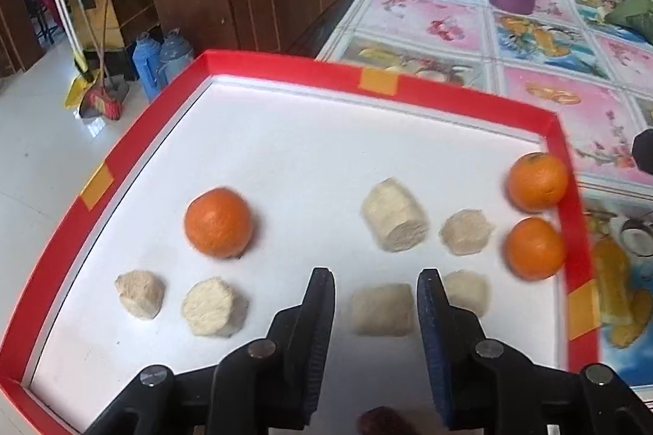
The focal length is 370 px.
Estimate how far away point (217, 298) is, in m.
0.14
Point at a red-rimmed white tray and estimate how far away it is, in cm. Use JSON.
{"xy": [379, 77], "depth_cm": 24.1}
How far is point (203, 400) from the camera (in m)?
0.06
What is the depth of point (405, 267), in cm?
17.5
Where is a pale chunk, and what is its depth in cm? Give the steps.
Pixel: (380, 308)
Opposite edges: (382, 285), (382, 336)
Size in the image = 336 - 285 = 51 px
True size ≈ 2.3 cm
Depth = focal length × true size / size in the image = 370 × 2.3 / 51 = 16.7 cm
